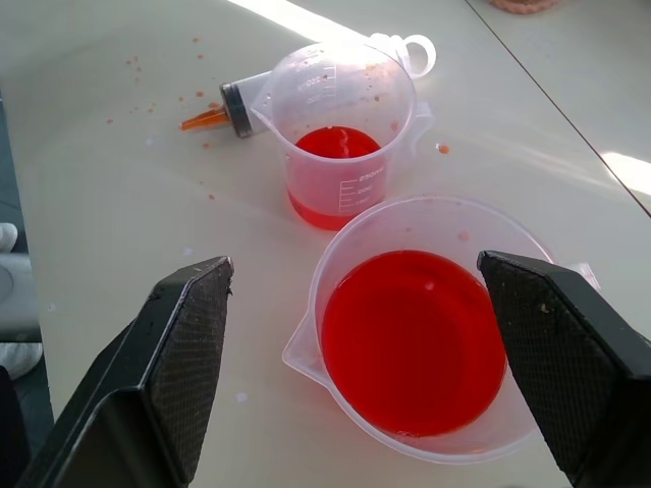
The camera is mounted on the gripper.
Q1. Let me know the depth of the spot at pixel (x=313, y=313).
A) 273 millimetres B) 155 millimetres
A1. B

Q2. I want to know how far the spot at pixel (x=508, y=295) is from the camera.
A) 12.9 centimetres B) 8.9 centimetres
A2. B

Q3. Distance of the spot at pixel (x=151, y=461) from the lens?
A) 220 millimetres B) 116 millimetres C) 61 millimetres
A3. C

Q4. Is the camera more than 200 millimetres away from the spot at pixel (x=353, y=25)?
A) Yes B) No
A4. A

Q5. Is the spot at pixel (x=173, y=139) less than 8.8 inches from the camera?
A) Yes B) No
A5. B

